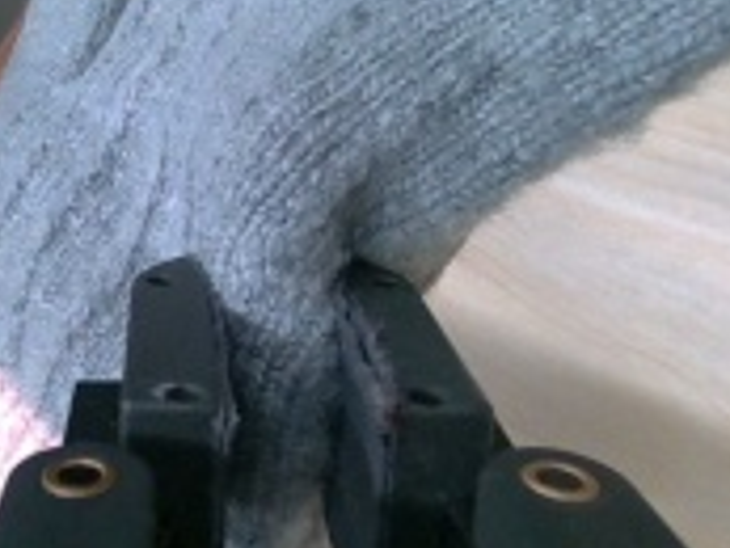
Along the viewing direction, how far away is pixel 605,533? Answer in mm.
about 66 millimeters
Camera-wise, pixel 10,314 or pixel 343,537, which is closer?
pixel 343,537
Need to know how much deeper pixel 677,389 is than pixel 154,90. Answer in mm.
about 99 millimeters
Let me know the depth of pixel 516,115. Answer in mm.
about 94 millimeters
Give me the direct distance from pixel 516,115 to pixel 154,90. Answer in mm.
about 52 millimeters
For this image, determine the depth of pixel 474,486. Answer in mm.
about 76 millimeters
